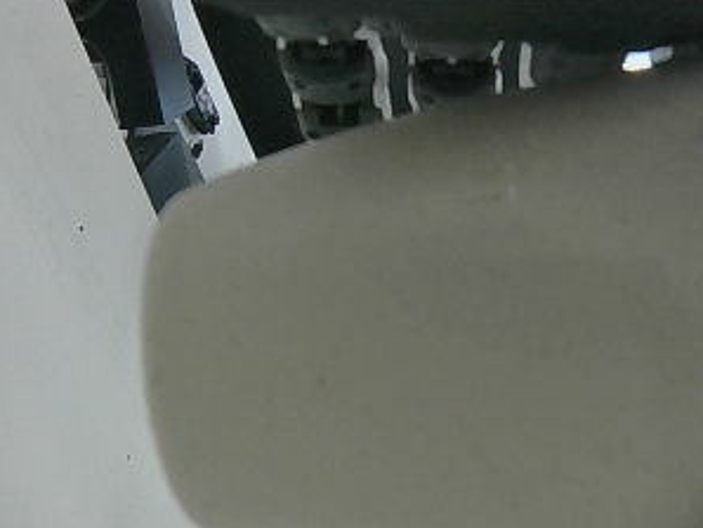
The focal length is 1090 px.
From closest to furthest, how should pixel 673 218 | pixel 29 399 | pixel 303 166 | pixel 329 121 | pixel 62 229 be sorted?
pixel 673 218 → pixel 303 166 → pixel 329 121 → pixel 29 399 → pixel 62 229

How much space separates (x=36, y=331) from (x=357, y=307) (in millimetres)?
537

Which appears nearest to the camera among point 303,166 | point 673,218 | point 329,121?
point 673,218

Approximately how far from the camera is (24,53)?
2.103 ft

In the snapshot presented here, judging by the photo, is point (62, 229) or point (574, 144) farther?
point (62, 229)

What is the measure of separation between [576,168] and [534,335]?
0.055ft

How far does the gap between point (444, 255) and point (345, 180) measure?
0.051ft

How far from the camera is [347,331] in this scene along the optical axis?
0.379ft

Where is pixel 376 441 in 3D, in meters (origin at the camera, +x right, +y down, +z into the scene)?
(0.003, 0.019, 0.115)

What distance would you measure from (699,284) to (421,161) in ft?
0.105

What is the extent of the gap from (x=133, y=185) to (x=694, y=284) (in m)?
0.703

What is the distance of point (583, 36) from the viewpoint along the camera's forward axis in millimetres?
96

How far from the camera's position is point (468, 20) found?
0.312 ft

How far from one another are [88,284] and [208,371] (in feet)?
1.925

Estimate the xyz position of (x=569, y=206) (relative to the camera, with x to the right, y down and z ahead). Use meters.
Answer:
(0.021, -0.006, 0.104)

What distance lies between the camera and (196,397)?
12.6 centimetres

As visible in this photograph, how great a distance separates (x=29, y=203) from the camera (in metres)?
0.630

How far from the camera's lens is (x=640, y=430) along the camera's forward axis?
102mm

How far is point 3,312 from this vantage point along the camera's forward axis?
0.590 m

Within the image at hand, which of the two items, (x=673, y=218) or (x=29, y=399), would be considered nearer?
(x=673, y=218)

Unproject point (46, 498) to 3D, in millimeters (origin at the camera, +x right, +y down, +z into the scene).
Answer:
(-168, 130, 616)

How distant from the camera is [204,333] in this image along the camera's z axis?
0.409 feet

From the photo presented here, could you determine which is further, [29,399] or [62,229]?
[62,229]
